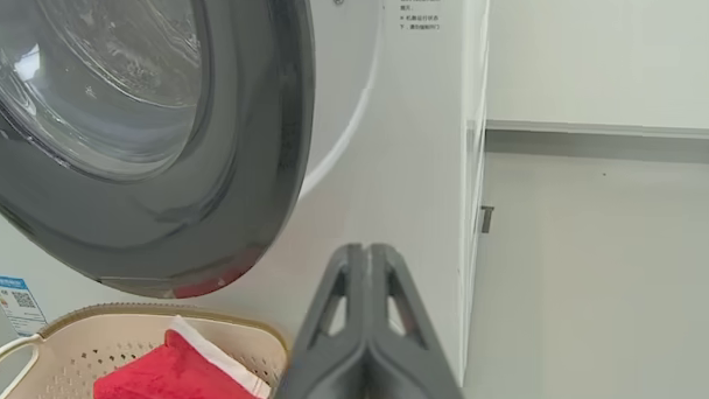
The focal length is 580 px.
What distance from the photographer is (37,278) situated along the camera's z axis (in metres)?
0.654

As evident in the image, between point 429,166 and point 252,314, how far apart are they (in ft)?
0.856

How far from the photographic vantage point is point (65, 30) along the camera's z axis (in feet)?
1.673

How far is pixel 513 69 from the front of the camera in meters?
1.038

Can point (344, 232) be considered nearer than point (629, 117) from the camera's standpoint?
Yes

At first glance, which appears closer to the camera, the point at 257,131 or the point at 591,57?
the point at 257,131

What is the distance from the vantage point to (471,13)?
432mm

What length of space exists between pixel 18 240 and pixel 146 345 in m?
0.187

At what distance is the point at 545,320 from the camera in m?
0.753

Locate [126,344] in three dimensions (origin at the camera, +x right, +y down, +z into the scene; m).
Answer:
(-0.251, 0.158, 0.613)

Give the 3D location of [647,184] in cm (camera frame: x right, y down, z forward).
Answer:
(52.0, -2.7, 103.1)

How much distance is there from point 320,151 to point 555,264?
50.1 centimetres

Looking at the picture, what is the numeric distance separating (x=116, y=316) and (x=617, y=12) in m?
0.871

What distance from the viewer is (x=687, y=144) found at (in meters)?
1.156

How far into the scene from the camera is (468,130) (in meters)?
0.474

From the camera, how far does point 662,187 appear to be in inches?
40.17

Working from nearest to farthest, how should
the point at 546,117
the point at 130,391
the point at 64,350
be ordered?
the point at 130,391
the point at 64,350
the point at 546,117

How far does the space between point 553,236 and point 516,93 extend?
0.288 meters

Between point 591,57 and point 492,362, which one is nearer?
point 492,362

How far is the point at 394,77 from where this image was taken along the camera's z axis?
0.442m

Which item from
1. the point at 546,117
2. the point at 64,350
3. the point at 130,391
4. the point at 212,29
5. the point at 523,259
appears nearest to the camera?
the point at 212,29

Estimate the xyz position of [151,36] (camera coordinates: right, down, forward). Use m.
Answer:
(-0.171, -0.137, 0.490)

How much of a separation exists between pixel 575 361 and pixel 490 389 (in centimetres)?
11.7
